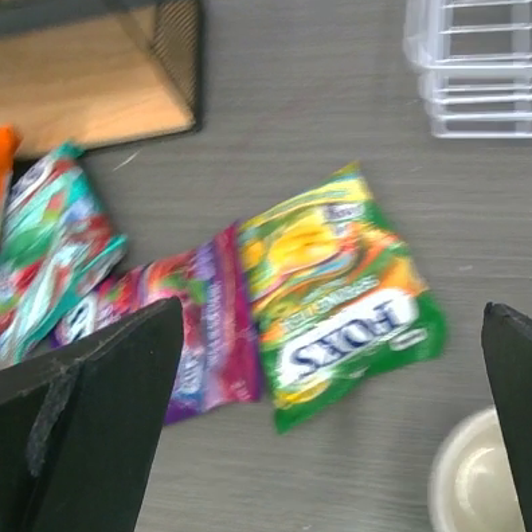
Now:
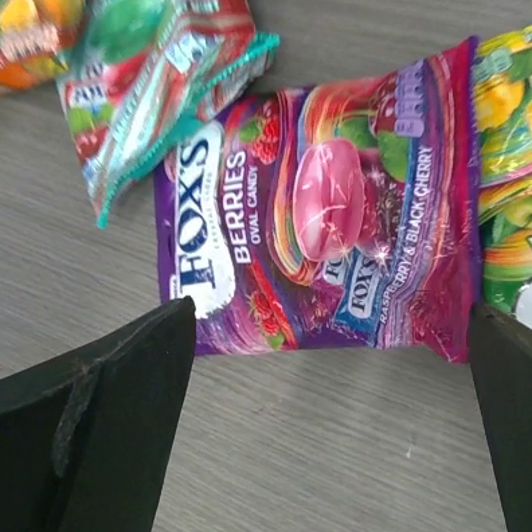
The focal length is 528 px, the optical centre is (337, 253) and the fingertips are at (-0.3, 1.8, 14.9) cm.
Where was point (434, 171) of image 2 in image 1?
[221, 295]
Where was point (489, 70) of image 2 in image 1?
[247, 237]
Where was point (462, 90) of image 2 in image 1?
[233, 250]
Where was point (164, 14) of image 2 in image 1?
[52, 235]
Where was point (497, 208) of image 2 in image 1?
[261, 311]
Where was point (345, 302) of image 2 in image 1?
[179, 386]
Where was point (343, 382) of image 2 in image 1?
[187, 446]
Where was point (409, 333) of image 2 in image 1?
[221, 395]
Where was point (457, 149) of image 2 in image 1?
[234, 282]
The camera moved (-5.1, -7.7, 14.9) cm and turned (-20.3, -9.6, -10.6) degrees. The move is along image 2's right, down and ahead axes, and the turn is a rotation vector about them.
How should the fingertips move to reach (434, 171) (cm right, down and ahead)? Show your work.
Match in image 1: (221, 295)
Lens distortion: small
With the camera's turn undone = (221, 295) rotated by (20.3, 9.6, 10.6) degrees = (321, 91)
Parallax in x = 321 − 434 = -113 px
Pixels from centre = 321 − 337 = -16 px
Depth = (focal length × move right − pixels from centre × move ahead) / parallax = (528 × (-5.1) − (-16) × 14.9) / (-113) = (-2692.8 − (-238.4)) / (-113) = -2454.4 / (-113) = 21.7 cm
Right of the camera = (x − centre x) × depth / focal length = (434 − 337) × 21.7 / 528 = 4.0 cm
Down from the camera = (y − centre y) × depth / focal length = (171 − 253) × 21.7 / 528 = -3.4 cm
Offset = (right, down, depth) − fingertips = (4.0, -3.4, 21.7) − (-0.3, 1.8, 14.9) = (4.3, -5.2, 6.8) cm
Between the fingers? no
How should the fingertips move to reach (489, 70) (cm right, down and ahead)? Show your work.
Match in image 1: (247, 237)
Lens distortion: small
With the camera's turn undone = (247, 237) rotated by (20.3, 9.6, 10.6) degrees = (356, 32)
Parallax in x = 356 − 489 = -133 px
Pixels from centre = 356 − 337 = 19 px
Depth = (focal length × move right − pixels from centre × move ahead) / parallax = (528 × (-5.1) − 19 × 14.9) / (-133) = (-2692.8 − 283.1) / (-133) = -2975.9 / (-133) = 22.4 cm
Right of the camera = (x − centre x) × depth / focal length = (489 − 337) × 22.4 / 528 = 6.4 cm
Down from the camera = (y − centre y) × depth / focal length = (70 − 253) × 22.4 / 528 = -7.8 cm
Offset = (right, down, depth) − fingertips = (6.4, -7.8, 22.4) − (-0.3, 1.8, 14.9) = (6.7, -9.6, 7.5) cm
Between the fingers? no
